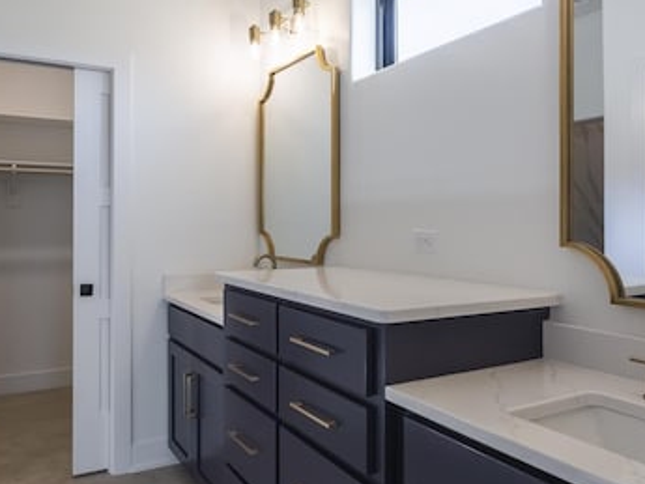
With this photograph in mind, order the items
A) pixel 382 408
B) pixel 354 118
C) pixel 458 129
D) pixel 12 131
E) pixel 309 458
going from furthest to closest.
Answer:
pixel 12 131 → pixel 354 118 → pixel 458 129 → pixel 309 458 → pixel 382 408

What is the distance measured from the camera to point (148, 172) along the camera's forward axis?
2.67 meters

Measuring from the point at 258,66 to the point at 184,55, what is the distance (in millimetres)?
433

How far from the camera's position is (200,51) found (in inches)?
111

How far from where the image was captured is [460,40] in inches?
71.7

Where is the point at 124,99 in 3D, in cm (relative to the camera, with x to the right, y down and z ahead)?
(-100, -71, 258)

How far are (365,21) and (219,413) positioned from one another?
5.77 ft

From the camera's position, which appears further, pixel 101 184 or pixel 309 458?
pixel 101 184

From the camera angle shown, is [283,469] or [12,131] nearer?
[283,469]

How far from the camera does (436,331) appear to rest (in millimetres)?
1287

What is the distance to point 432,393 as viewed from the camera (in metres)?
1.17

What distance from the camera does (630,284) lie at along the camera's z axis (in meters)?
1.37

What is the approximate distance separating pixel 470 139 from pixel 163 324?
179cm

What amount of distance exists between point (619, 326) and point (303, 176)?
156 centimetres

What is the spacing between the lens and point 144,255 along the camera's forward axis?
8.78ft

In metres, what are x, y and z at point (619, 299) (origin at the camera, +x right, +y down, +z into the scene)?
(0.71, 0.14, 1.38)

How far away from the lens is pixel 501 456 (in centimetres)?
96

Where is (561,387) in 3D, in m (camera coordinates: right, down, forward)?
(0.53, 0.33, 1.26)

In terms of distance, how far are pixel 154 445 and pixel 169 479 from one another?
0.66 feet

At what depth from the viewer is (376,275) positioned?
2.06 m

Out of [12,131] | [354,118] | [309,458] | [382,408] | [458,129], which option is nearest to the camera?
[382,408]

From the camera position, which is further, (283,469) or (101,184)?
(101,184)

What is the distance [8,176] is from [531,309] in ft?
11.6
